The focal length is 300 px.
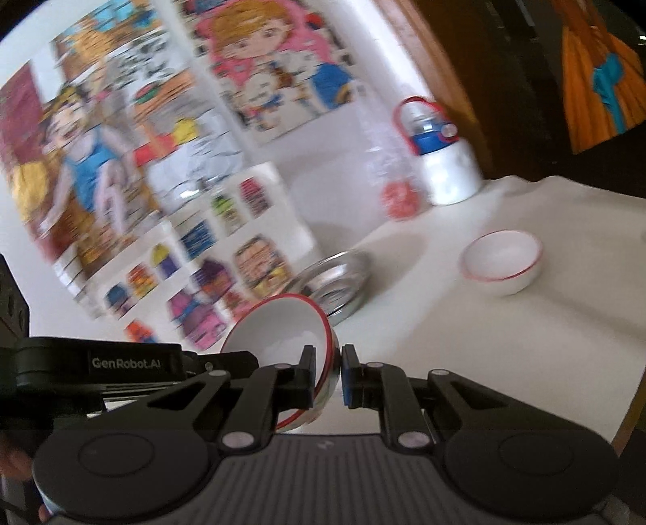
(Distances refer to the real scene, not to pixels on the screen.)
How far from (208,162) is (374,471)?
18.43 inches

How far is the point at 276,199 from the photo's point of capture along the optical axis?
474mm

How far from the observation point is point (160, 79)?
0.340m

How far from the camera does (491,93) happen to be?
44.2cm

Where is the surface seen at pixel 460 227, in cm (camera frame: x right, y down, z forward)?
(19.6, -7.8, 40.4)

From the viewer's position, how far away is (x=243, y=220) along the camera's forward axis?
0.461 meters

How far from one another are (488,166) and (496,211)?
0.539 feet

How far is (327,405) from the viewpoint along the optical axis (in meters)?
0.272

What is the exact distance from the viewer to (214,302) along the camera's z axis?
1.530ft

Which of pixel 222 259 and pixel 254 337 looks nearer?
pixel 254 337

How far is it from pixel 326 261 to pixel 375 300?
0.422 feet

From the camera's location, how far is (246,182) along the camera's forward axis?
1.460 ft

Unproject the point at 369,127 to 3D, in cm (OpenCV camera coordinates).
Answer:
(7.0, -25.0, 44.2)

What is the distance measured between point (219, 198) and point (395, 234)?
294mm

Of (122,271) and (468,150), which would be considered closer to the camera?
(122,271)

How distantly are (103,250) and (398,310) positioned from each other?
1.442 feet

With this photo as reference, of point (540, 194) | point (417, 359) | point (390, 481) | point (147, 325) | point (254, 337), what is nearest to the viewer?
point (390, 481)

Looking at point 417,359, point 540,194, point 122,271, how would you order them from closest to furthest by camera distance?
point 417,359 < point 540,194 < point 122,271

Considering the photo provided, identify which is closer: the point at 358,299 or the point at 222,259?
the point at 358,299

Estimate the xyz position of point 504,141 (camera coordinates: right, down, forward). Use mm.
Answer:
(362, -283, 481)

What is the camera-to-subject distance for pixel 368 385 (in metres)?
0.097

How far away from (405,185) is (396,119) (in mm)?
116

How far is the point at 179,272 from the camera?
0.432 m
